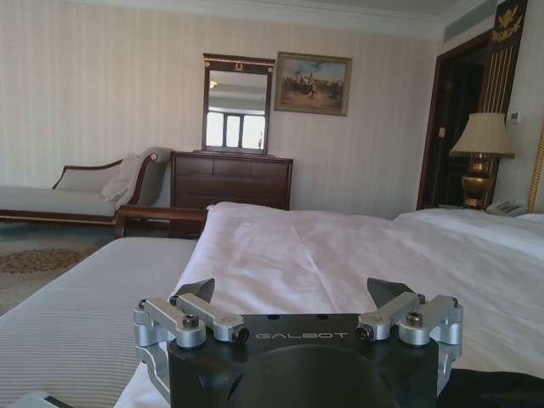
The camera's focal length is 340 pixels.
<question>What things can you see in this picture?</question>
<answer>I can see a bed with white bedding, a chaise longue, a dresser, a mirror, a framed painting, a lamp, a telephone, a doorway and part of a robot gripper.</answer>
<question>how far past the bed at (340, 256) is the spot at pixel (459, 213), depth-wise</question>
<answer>0.76 m</answer>
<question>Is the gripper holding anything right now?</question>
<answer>No, it looks empty.</answer>
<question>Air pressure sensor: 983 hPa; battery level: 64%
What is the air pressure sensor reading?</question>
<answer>983 hPa</answer>
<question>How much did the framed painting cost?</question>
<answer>I can't tell from the photo.</answer>
